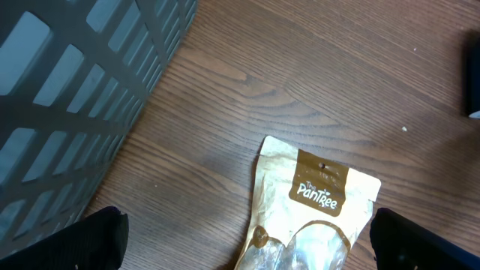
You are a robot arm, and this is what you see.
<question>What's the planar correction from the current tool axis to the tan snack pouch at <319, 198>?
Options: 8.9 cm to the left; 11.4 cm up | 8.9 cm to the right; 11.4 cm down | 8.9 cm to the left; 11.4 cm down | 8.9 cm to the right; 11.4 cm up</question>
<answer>8.9 cm to the right; 11.4 cm down</answer>
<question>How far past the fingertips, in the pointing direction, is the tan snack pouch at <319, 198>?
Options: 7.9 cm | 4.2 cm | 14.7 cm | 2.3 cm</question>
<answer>14.7 cm</answer>
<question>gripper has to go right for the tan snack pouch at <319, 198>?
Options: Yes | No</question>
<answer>Yes</answer>
